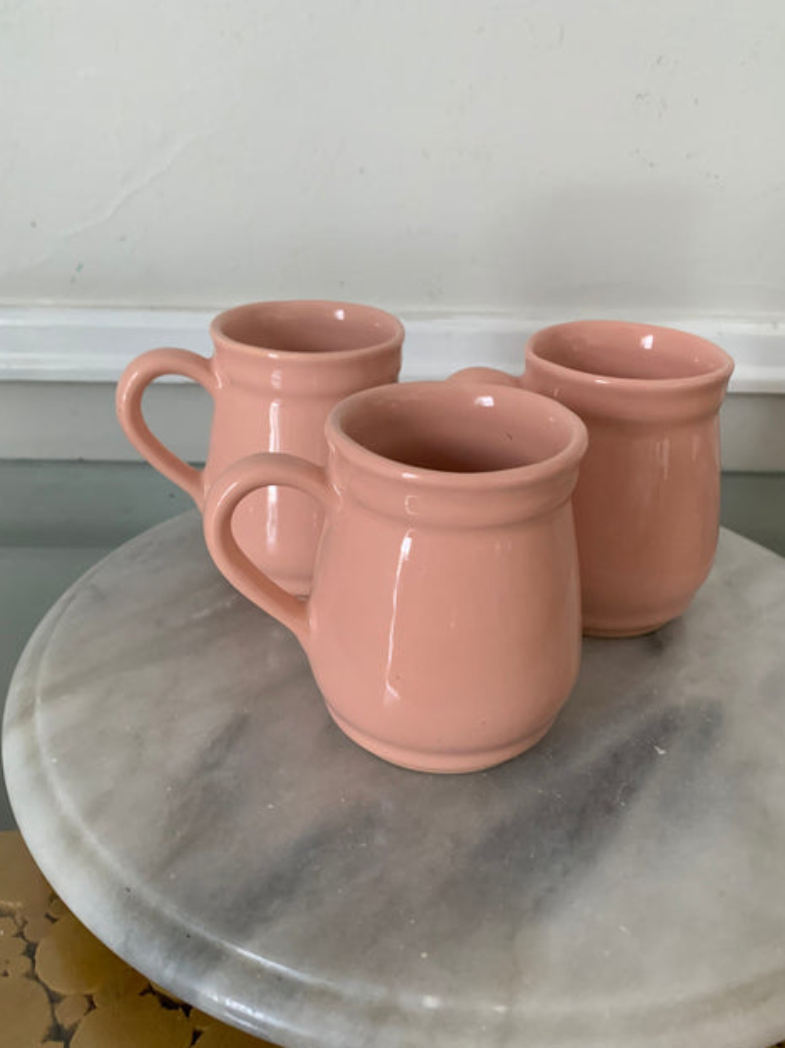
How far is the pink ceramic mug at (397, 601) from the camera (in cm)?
30.8
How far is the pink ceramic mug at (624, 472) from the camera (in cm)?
38.3
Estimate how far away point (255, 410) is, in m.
0.400
